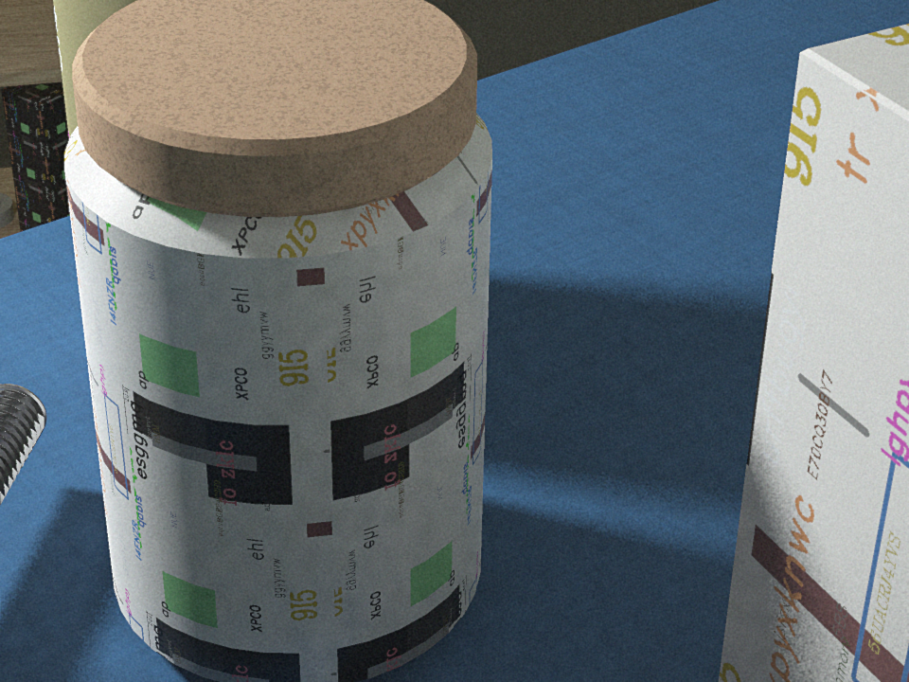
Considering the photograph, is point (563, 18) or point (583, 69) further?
point (563, 18)

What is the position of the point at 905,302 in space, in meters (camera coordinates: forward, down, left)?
(0.263, -0.005, -0.064)

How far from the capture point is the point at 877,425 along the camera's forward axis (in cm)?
27.7

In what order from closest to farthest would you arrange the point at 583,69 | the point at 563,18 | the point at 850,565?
the point at 850,565, the point at 583,69, the point at 563,18

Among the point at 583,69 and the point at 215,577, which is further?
the point at 583,69

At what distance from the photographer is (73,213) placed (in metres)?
0.34

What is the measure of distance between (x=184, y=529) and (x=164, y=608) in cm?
2.5

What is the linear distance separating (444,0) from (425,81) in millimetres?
2503

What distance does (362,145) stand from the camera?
12.34 inches

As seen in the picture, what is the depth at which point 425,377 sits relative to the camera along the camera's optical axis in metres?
0.34

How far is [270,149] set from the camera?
0.31 metres

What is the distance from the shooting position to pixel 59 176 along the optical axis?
2.06 metres

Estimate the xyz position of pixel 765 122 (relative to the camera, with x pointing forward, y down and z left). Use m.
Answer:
(0.593, -0.069, -0.099)

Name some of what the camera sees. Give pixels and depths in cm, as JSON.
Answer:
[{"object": "jar", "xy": [285, 327], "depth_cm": 32.5}]

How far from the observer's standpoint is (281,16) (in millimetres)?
350

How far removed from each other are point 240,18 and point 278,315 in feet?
0.20

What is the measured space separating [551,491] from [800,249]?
166mm

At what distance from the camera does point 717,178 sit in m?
0.56
